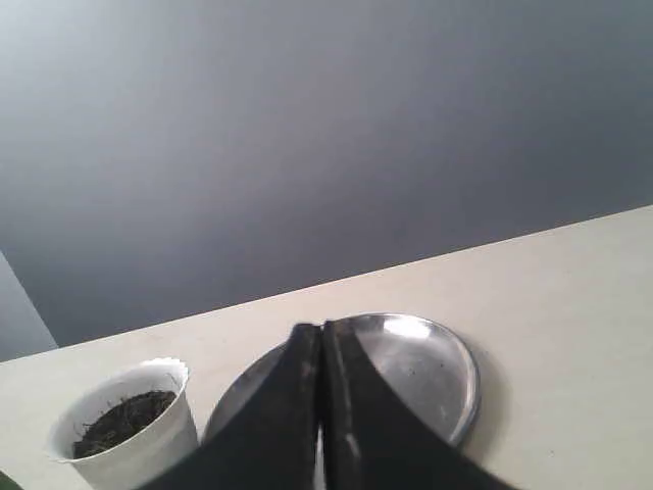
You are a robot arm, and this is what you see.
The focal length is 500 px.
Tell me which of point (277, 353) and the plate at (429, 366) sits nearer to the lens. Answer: the plate at (429, 366)
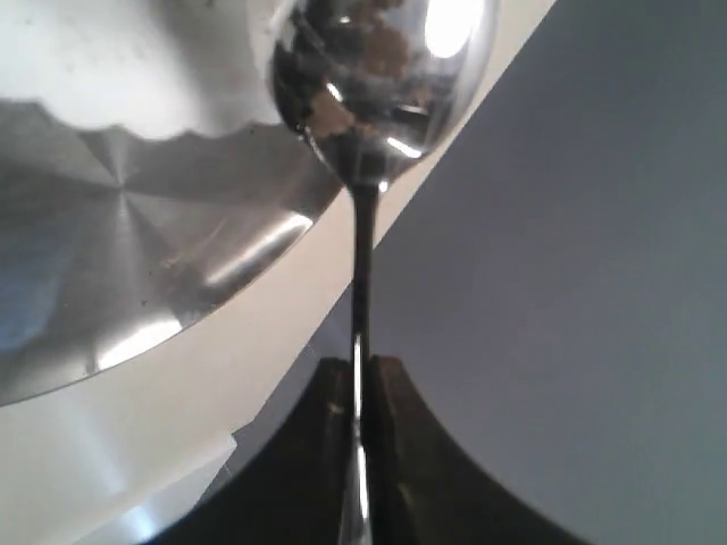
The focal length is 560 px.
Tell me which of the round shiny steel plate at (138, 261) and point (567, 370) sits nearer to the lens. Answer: the round shiny steel plate at (138, 261)
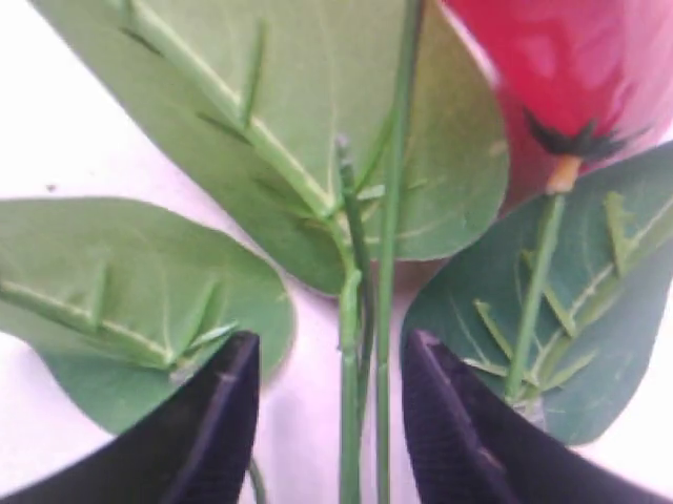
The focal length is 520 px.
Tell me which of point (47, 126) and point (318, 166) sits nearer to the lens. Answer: point (318, 166)
